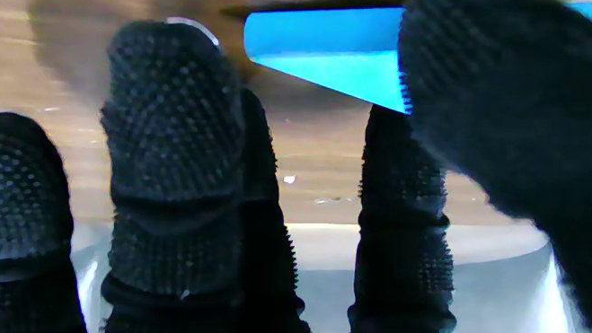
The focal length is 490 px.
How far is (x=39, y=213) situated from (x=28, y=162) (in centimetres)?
1.0

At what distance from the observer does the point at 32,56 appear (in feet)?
0.293

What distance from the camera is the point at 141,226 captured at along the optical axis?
0.080m

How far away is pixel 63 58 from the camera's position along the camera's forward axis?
93 millimetres

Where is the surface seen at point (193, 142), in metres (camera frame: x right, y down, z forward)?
(-0.016, -0.004, 0.076)

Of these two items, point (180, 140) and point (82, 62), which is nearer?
point (180, 140)

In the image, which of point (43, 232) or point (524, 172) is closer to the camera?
point (524, 172)

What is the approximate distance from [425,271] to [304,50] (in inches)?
2.76

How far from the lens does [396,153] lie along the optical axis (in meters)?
0.129

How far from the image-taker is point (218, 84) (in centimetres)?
7.8

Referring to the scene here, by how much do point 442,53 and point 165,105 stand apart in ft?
0.132

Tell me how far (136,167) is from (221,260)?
0.072ft

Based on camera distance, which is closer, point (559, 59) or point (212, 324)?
point (559, 59)

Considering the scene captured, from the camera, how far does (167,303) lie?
80 millimetres

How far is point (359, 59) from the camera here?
9.5cm

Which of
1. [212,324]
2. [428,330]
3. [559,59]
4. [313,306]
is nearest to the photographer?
[559,59]

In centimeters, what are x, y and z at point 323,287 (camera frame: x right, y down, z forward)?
(1.9, 9.1, 38.0)

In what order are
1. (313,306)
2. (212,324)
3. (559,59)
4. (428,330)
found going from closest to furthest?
(559,59) < (212,324) < (428,330) < (313,306)

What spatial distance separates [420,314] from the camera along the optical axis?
13.0 cm

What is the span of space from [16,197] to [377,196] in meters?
0.087

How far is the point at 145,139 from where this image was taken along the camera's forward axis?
75 mm

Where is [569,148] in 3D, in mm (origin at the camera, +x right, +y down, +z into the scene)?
(29, -2, 57)
